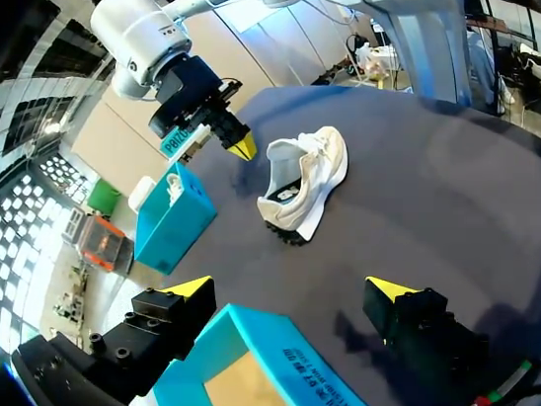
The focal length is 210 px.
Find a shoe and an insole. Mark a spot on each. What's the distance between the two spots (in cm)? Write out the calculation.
Shoe: pixel (308, 164), depth ≈ 37.6 cm
Insole: pixel (282, 196), depth ≈ 39.8 cm
Difference in the image plane ≈ 7.4 cm
Depth difference = 39.8 - 37.6 = 2.2 cm
Straight-line distance = √(difference in the image plane² + depth difference²) = √(7.4² + 2.2²) = 7.7 cm
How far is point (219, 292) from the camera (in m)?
0.453
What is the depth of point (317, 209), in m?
0.407
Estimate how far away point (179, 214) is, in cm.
55.9
